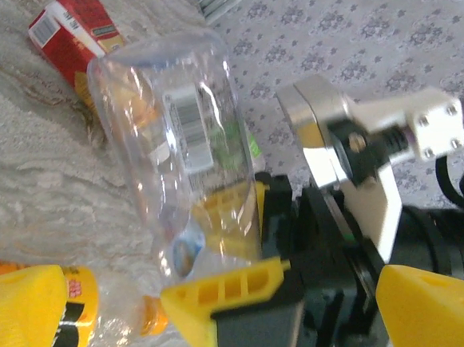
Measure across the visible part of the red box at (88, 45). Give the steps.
True span: about 7.2 cm
Endpoints: (58, 71), (114, 24)
Span in the image = sqrt((114 - 58)^2 + (71 - 24)^2) = 73 px
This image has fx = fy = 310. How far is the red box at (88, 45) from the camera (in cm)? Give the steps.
Depth = focal length * true span / span in the image = 310 * 7.2 / 73 = 30.6 cm
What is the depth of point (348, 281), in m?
0.122
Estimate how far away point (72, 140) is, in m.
0.306
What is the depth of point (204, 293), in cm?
14.2
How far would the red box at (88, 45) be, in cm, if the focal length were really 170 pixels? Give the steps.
Depth = focal length * true span / span in the image = 170 * 7.2 / 73 = 16.8 cm
